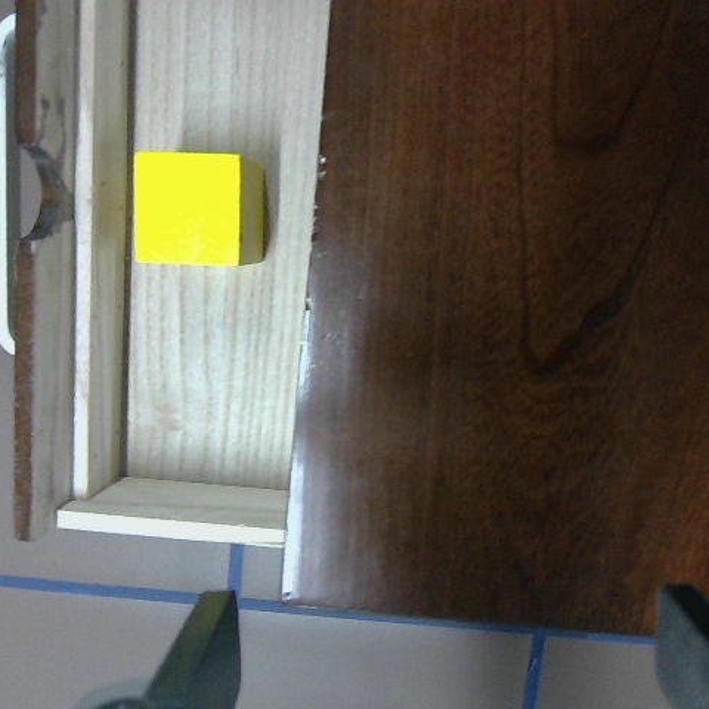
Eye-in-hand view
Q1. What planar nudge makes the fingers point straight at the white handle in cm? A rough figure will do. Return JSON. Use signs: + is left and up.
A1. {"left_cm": 20, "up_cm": 10}

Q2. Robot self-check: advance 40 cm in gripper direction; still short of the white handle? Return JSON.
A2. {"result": false}

